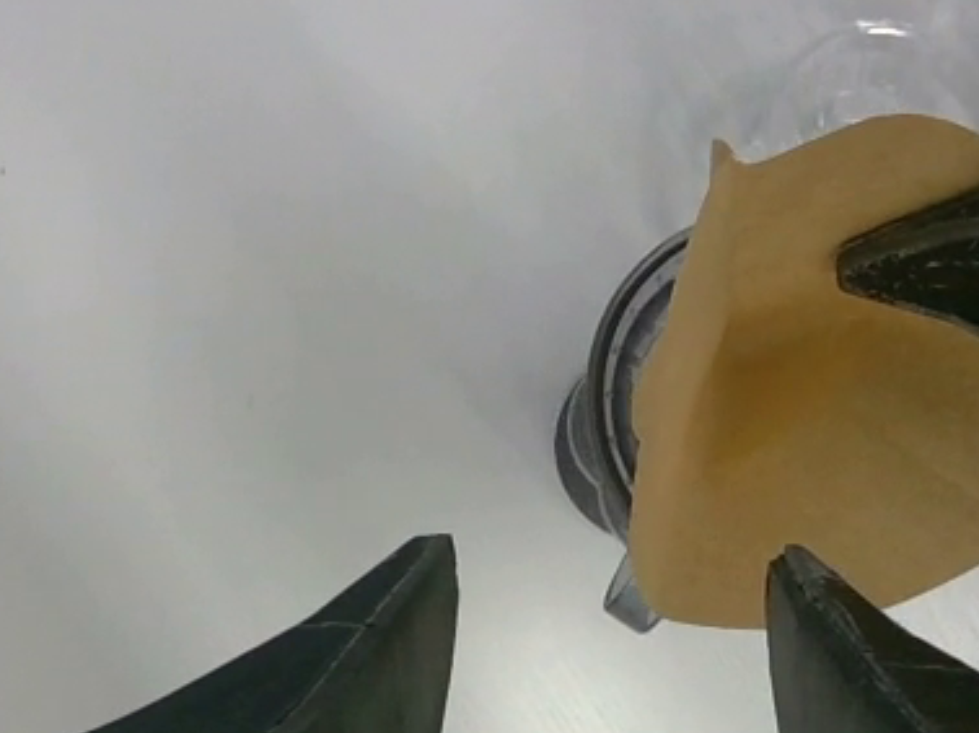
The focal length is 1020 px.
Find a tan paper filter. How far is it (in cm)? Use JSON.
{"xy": [811, 415], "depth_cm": 22.0}
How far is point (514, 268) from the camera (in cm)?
47.7
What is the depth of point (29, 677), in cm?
43.6
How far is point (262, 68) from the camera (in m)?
0.47
